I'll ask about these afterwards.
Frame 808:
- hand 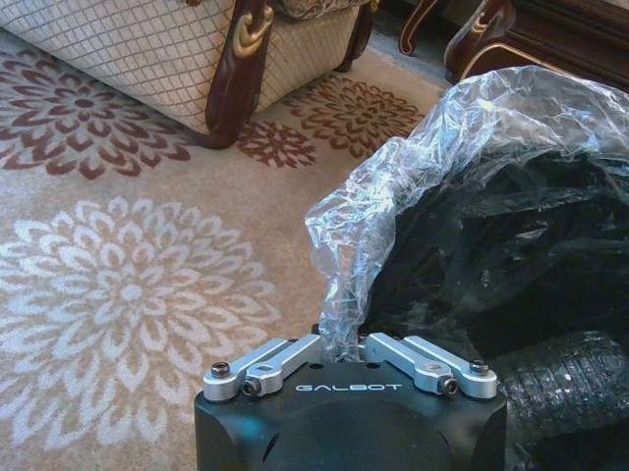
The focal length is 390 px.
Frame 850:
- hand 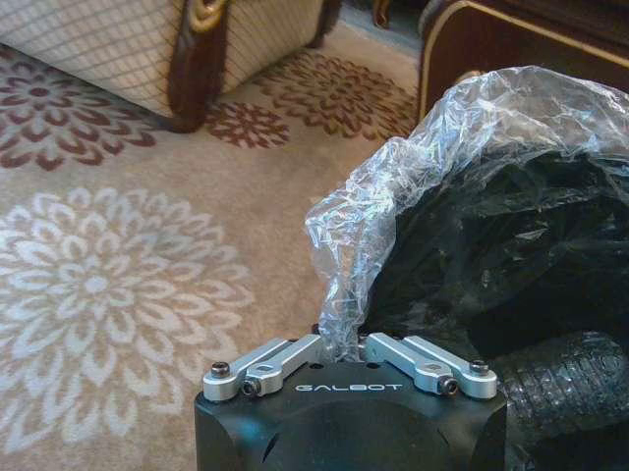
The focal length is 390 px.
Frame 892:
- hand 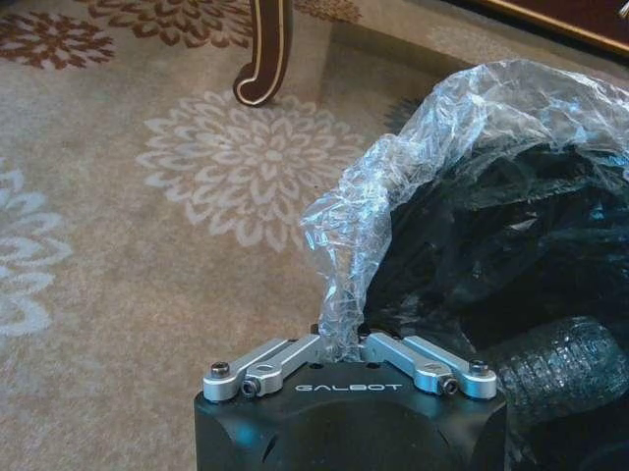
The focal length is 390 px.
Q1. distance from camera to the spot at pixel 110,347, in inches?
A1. About 17.2 in from the camera.

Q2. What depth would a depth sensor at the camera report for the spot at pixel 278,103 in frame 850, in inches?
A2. 43.8 in from the camera.

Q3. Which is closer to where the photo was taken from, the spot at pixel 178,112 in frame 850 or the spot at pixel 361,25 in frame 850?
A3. Looks like the spot at pixel 178,112 in frame 850.

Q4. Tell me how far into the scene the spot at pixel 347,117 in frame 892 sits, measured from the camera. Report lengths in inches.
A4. It's roughly 34.7 in from the lens.

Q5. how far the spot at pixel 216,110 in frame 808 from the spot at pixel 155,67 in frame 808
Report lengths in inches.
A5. Estimated: 5.8 in.

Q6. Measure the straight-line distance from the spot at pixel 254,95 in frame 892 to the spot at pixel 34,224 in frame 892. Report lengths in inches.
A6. Best guess: 18.4 in.

